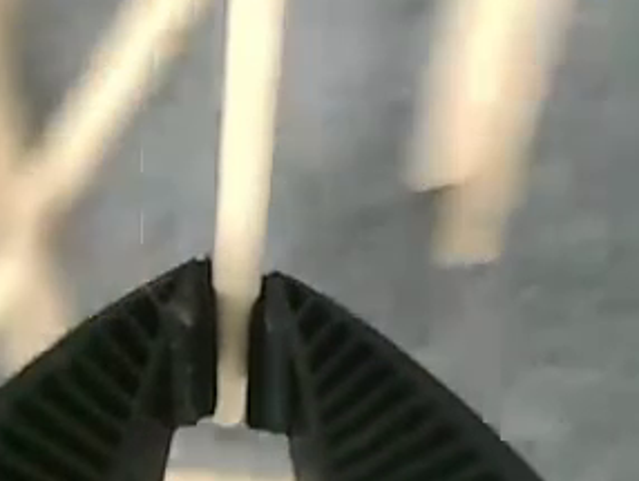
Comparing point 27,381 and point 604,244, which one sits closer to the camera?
point 27,381

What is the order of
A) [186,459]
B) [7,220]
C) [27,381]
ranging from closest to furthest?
[27,381] < [7,220] < [186,459]

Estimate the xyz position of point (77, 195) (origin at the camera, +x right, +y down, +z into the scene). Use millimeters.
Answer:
(-36, -7, 150)

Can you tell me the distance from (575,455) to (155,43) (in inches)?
4.08

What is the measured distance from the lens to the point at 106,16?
140 mm

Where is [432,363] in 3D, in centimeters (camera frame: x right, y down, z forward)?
(1.9, 2.0, 17.1)

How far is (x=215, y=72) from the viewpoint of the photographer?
14.6 centimetres

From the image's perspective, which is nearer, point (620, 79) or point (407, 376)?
point (407, 376)

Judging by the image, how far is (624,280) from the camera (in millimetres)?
170

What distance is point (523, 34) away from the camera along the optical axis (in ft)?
0.480

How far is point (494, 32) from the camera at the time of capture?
0.145m

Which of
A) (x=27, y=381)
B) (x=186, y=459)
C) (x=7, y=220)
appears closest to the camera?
(x=27, y=381)

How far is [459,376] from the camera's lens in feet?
0.568

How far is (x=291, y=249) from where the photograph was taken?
159 millimetres

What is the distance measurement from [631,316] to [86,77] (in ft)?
0.322

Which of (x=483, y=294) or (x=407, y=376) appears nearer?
(x=407, y=376)

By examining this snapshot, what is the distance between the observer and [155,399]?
106 millimetres

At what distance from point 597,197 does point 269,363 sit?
73mm

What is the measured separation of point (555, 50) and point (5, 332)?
9.5 cm

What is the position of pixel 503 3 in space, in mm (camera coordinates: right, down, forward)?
(27, -34, 143)

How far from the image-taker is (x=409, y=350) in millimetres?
170

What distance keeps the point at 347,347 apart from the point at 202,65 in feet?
0.174

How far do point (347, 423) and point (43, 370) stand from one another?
32 mm
